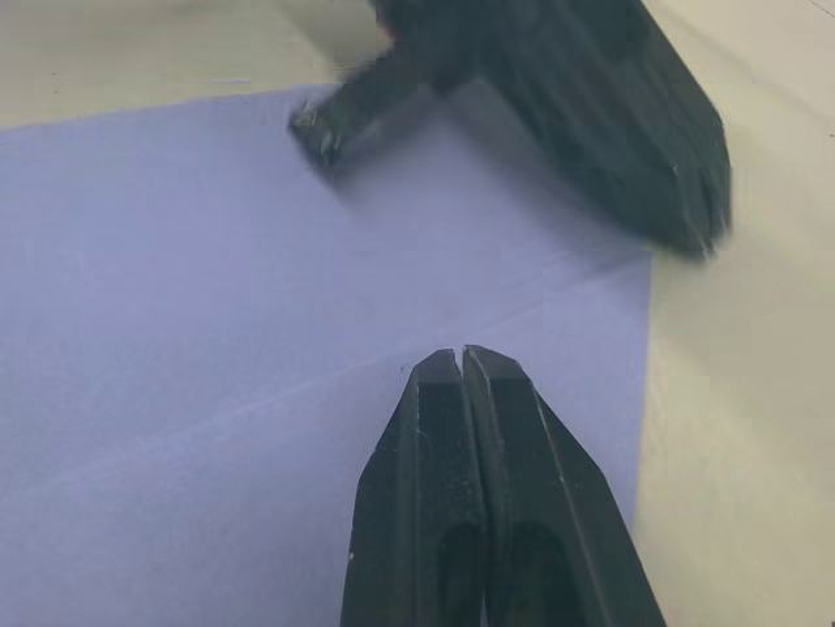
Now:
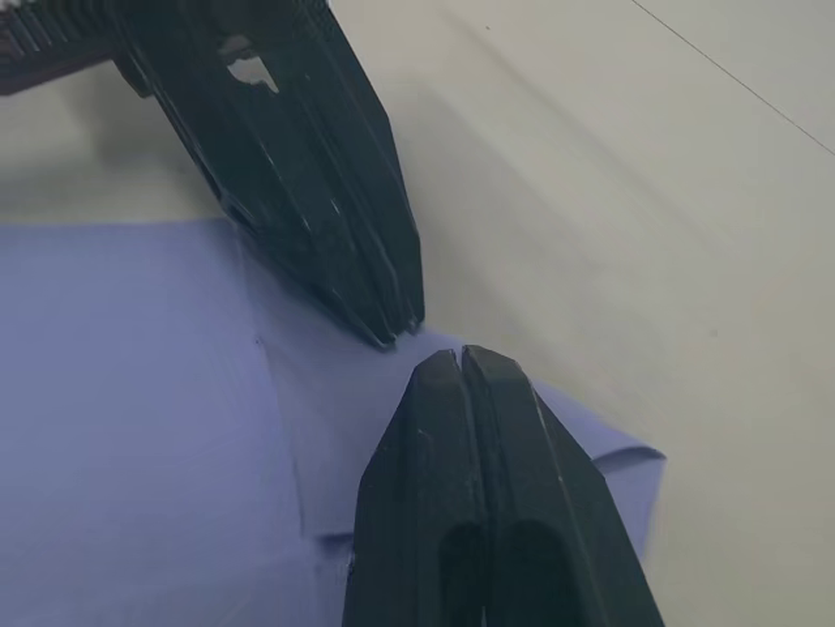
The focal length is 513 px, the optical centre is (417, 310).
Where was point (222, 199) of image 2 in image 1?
moved
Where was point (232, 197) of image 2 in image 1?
moved
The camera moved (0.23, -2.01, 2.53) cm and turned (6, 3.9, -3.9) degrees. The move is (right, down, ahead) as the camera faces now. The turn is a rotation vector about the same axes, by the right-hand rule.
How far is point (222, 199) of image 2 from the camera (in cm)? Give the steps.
Same point in image 1: it moved, so can't triangulate
Depth ≈ 9.4 cm
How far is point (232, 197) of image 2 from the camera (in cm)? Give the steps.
Same point in image 1: it moved, so can't triangulate
Depth ≈ 9.2 cm
